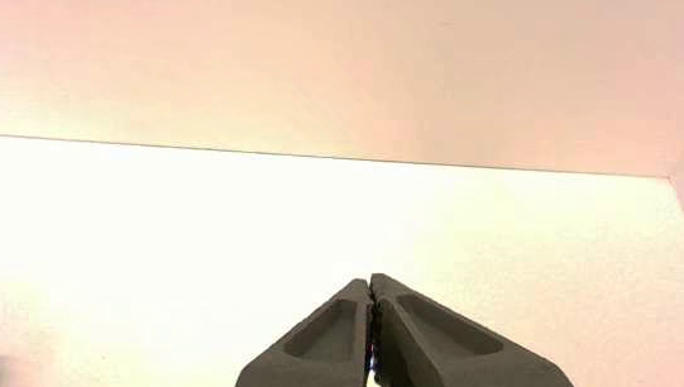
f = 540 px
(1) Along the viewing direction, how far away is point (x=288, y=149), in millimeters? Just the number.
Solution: 626
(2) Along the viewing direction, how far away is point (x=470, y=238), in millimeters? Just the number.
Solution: 534
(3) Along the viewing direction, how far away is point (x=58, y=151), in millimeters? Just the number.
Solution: 641
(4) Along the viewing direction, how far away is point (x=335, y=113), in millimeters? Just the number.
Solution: 581
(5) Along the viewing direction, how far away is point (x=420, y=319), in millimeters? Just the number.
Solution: 106
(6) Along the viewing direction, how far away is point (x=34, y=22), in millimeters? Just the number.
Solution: 551
